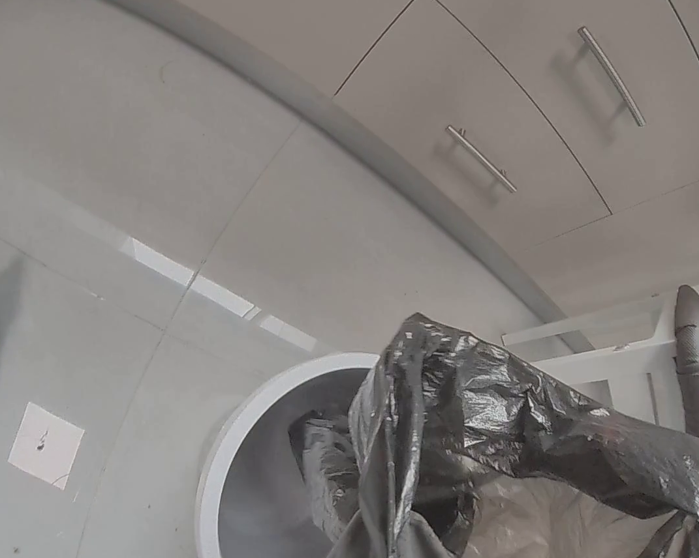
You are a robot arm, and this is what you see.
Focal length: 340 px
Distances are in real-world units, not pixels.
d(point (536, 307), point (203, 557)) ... 35.4 in
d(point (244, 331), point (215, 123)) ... 13.7 in
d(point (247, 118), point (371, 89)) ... 8.7 in
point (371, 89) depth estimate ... 19.2 in
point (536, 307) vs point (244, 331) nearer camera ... point (244, 331)
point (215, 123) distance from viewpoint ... 20.9 in
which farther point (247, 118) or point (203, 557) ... point (247, 118)
